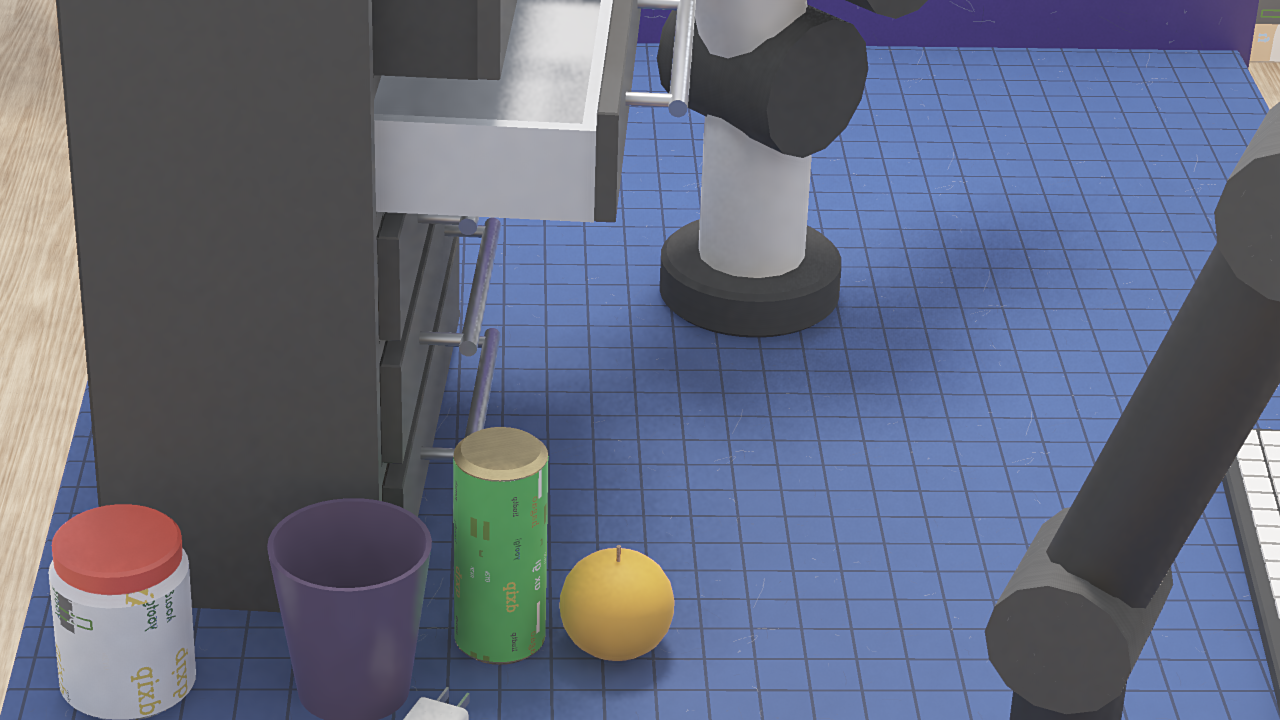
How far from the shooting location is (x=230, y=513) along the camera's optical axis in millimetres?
1599

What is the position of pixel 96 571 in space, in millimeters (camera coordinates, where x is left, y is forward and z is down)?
(293, 1488, 114)

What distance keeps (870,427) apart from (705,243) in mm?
199

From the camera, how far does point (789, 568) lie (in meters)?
1.69

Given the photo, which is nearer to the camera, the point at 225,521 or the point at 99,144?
the point at 99,144

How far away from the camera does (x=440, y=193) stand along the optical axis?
1510mm

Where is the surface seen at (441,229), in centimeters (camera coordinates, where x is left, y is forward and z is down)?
(12.6, 175.4, -8.3)

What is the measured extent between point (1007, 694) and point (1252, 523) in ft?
0.77

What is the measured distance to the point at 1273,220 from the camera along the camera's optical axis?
117.6 centimetres

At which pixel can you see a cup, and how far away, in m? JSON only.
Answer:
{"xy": [351, 626], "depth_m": 1.498}

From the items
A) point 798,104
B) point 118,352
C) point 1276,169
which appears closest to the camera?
point 1276,169

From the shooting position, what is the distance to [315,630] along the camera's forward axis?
150.4cm

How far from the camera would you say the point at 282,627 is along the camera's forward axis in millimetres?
1620

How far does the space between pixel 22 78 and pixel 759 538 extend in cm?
234.0

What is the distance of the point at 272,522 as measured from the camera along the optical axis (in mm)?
1600

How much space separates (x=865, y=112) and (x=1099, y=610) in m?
0.99

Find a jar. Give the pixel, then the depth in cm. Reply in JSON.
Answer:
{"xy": [122, 612], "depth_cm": 149.6}

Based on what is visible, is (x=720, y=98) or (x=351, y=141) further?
(x=720, y=98)

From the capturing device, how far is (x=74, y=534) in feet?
4.98
